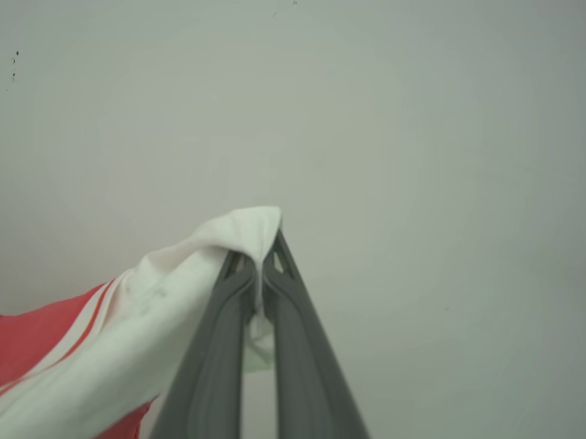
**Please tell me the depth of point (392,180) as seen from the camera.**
37.5 cm

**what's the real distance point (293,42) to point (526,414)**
55.4 cm

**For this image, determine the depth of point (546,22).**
33.5 cm

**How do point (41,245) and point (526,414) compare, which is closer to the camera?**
point (41,245)

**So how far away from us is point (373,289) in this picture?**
39.0 cm

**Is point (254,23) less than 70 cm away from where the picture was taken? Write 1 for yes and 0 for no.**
1

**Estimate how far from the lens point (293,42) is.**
35.6 cm

